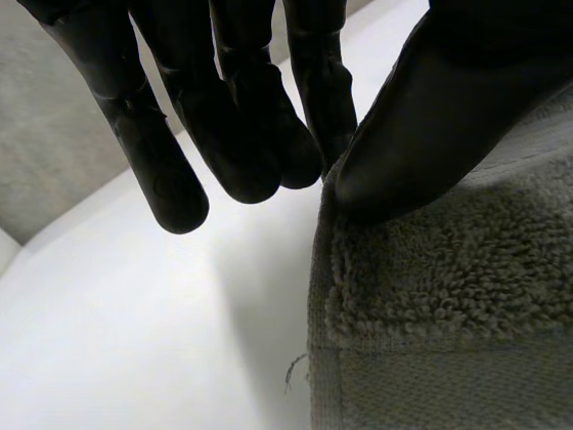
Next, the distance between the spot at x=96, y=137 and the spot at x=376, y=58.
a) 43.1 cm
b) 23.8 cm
a)
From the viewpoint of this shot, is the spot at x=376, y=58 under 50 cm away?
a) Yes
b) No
a)
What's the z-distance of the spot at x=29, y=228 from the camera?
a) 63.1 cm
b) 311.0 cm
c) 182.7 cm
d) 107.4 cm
a)
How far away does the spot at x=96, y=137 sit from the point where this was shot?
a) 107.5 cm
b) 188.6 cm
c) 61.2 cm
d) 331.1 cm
c)
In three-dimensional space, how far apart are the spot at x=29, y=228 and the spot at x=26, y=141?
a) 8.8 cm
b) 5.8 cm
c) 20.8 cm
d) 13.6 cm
d)
